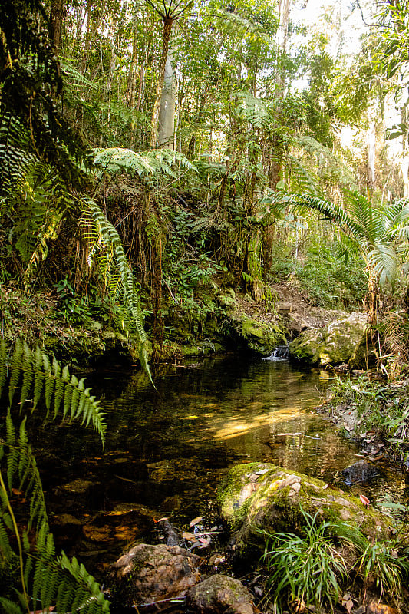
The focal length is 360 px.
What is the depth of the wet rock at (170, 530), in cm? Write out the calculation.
Edges: (164, 518), (175, 545)
Actual size: about 17.0 cm
Apparent size = sqrt((175 - 164)^2 + (545 - 518)^2) = 29 px
Depth = focal length * actual size / apparent size = 360 * 17.0 / 29 = 211.0 cm
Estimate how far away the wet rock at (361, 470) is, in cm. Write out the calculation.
Edges: (345, 482), (377, 467)
Actual size: about 27.2 cm
Apparent size = sqrt((377 - 345)^2 + (482 - 467)^2) = 35 px
Depth = focal length * actual size / apparent size = 360 * 27.2 / 35 = 279.8 cm
